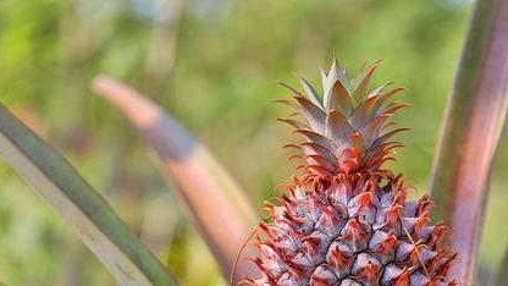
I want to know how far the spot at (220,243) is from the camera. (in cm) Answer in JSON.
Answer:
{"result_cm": 94.0}
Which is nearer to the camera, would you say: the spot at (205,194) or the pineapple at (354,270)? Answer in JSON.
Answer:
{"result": "pineapple at (354,270)"}
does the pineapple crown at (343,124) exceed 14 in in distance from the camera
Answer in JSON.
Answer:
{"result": true}
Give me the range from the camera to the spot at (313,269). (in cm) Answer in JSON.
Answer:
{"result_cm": 75.7}
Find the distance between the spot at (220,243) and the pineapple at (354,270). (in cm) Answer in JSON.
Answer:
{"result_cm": 20.5}
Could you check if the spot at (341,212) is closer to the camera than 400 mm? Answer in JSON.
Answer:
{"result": false}
